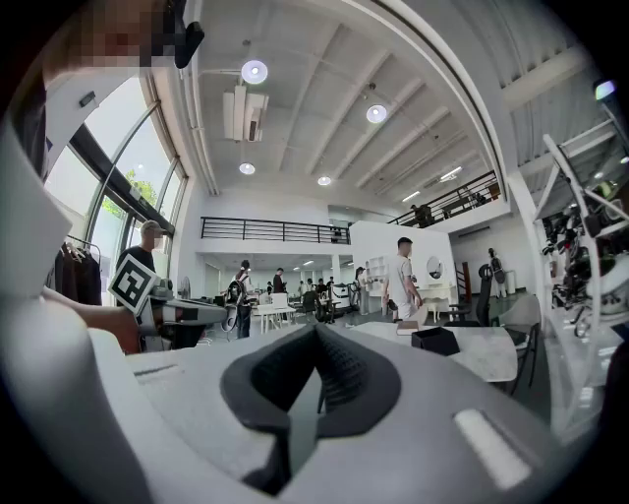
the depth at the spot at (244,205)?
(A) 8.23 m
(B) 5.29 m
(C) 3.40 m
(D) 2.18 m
(B) 5.29 m

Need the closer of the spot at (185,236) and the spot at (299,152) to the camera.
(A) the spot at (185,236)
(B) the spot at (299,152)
(A) the spot at (185,236)

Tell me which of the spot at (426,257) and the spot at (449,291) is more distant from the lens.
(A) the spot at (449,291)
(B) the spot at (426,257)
(B) the spot at (426,257)

